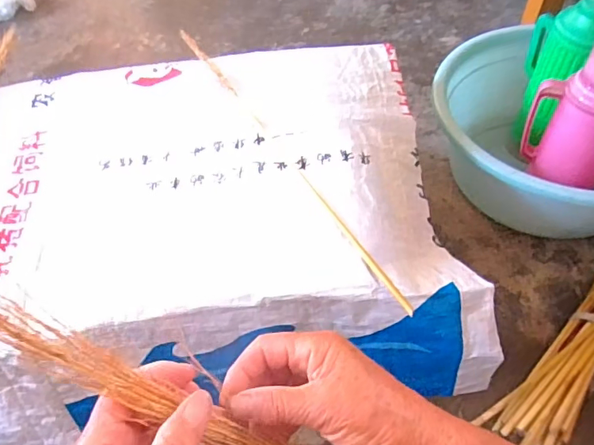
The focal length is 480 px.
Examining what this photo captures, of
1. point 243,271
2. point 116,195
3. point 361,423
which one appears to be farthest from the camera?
point 116,195

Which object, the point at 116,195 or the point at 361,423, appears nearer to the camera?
the point at 361,423

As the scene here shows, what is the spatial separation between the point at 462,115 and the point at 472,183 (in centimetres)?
16.0

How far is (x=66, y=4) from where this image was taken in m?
1.45

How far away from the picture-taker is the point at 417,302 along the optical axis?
0.53 metres

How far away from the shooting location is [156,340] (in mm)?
548

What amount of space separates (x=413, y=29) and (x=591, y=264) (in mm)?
771

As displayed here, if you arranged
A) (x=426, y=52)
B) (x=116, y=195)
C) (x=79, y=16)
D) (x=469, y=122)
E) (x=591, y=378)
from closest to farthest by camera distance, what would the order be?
1. (x=116, y=195)
2. (x=591, y=378)
3. (x=469, y=122)
4. (x=426, y=52)
5. (x=79, y=16)

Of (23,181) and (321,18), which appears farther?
(321,18)

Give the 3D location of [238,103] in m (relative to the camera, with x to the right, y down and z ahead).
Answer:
(-0.085, -0.175, 0.704)

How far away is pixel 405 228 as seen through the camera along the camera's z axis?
2.025ft

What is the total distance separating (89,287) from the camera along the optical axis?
551 mm

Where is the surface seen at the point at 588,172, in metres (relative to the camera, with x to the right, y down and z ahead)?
(0.469, -0.081, 0.772)

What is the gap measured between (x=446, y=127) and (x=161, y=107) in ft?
1.53

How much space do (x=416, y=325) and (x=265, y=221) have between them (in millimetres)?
214

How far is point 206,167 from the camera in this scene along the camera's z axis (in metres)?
0.65

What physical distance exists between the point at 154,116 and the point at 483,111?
669 millimetres

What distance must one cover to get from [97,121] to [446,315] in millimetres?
553

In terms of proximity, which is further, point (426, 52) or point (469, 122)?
point (426, 52)

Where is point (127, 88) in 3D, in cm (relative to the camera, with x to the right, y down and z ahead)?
(-26.5, -20.9, 75.0)

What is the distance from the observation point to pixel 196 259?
567 mm

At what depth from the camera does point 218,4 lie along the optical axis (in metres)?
1.41

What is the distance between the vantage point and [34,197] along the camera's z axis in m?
0.64
